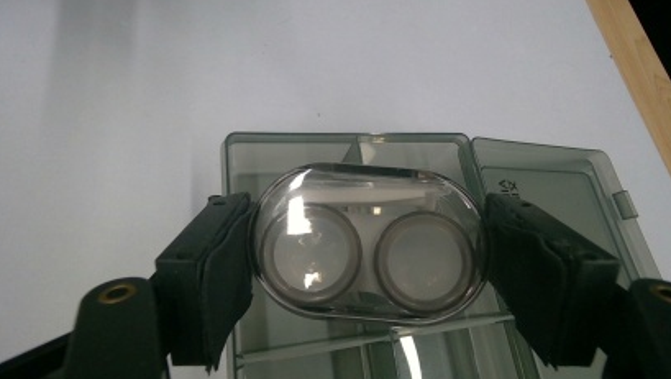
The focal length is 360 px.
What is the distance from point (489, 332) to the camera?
19.8cm

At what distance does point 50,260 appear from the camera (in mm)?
166

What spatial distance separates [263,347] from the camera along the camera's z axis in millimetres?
172

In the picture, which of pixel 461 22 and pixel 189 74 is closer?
pixel 189 74

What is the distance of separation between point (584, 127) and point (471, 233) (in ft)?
0.86

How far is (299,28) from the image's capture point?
0.25 meters

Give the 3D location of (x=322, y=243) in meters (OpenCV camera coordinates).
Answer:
(-0.003, 0.013, 0.084)

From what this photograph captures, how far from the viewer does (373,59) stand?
0.843 ft

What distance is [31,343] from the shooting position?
154 mm

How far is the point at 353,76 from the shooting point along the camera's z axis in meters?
0.25

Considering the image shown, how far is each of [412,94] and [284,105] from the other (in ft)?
0.30

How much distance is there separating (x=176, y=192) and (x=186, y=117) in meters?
0.05

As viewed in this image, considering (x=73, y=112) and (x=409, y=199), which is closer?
(x=409, y=199)

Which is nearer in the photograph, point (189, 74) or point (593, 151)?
point (189, 74)

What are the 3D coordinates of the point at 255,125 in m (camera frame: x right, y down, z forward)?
(-0.049, -0.039, 0.217)

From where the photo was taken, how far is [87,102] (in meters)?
0.20

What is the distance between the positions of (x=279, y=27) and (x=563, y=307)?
0.790 feet

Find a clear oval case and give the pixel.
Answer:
(366, 242)
